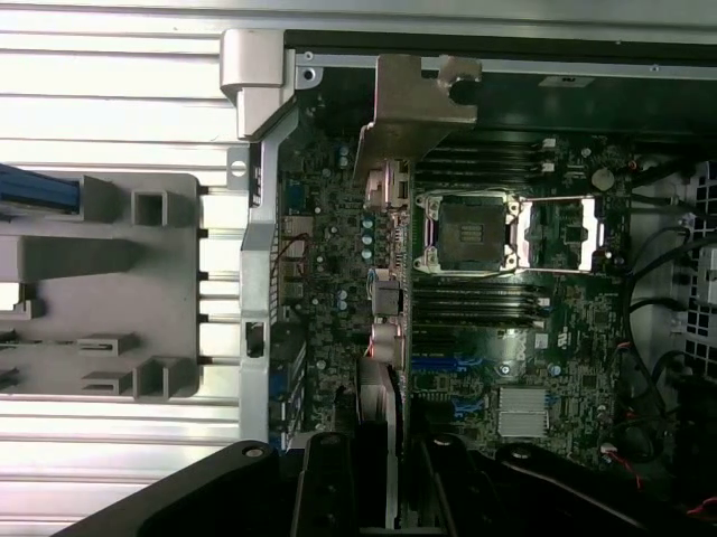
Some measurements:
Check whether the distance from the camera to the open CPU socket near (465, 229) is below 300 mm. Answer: No
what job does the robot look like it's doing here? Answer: fitting or removing a computer part
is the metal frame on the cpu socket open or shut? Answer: it's open, flipped out to the side of the socket.
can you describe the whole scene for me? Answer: a black gripper is over the inside of an opened computer, with a circuit board that has a metal bracket in front of it. below are a green board with a processor socket, memory slots and a silver heatsink, with dark cables on the right. on the left, a grey molded tray sits on a ridged, light metallic surface.
